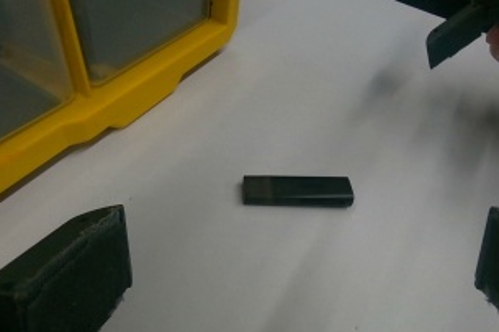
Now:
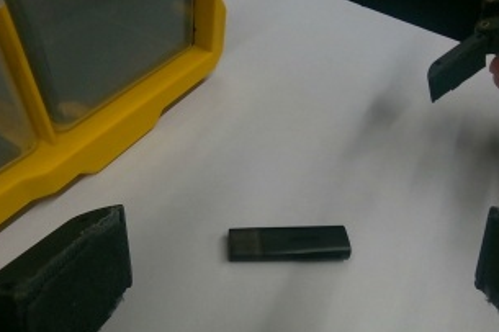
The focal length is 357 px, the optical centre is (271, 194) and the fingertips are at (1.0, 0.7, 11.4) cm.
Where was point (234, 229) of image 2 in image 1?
[248, 177]
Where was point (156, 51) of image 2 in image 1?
[176, 21]
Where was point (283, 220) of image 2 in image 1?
[292, 172]
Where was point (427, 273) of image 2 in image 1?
[423, 224]
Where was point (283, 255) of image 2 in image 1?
[293, 200]
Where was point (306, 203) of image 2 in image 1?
[313, 159]
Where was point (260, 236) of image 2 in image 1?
[272, 183]
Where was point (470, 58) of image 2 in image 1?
[467, 26]
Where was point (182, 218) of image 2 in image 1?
[201, 167]
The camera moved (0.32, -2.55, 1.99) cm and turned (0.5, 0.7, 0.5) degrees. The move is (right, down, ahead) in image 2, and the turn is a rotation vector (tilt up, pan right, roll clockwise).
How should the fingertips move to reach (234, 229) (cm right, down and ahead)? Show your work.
Same point in image 1: (248, 177)
Lens distortion: small
With the camera's turn undone = (248, 177) rotated by (-0.5, -0.7, -0.5) degrees = (243, 180)
Disparity in y = 180 - 229 = -49 px
Pixels from centre = 180 - 194 = -14 px
Depth = (focal length * move down - pixels from centre * move ahead) / disparity = (357 * (-2.55) - (-14) * 1.99) / (-49) = (-910.35 - (-27.86)) / (-49) = -882.49 / (-49) = 18.0 cm
Right of the camera = (x - centre x) * depth / focal length = (234 - 271) * 18.0 / 357 = -1.9 cm
Down from the camera = (y - centre y) * depth / focal length = (229 - 194) * 18.0 / 357 = 1.8 cm
Offset = (right, down, depth) - fingertips = (-1.9, 1.8, 18.0) - (1.0, 0.7, 11.4) = (-2.9, 1.1, 6.6) cm
Between the fingers? no
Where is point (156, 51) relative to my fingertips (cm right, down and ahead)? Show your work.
Same point in image 1: (176, 21)
Lens distortion: small
With the camera's turn undone = (176, 21) rotated by (-0.5, -0.7, -0.5) degrees = (170, 25)
Disparity in y = 25 - 51 = -26 px
Pixels from centre = 25 - 194 = -169 px
Depth = (focal length * move down - pixels from centre * move ahead) / disparity = (357 * (-2.55) - (-169) * 1.99) / (-26) = (-910.35 - (-336.31)) / (-26) = -574.04 / (-26) = 22.1 cm
Right of the camera ≈ -7.2 cm
Down from the camera ≈ -9.0 cm
Offset = (right, down, depth) - fingertips = (-7.2, -9.0, 22.1) - (1.0, 0.7, 11.4) = (-8.2, -9.7, 10.7) cm
Between the fingers? no
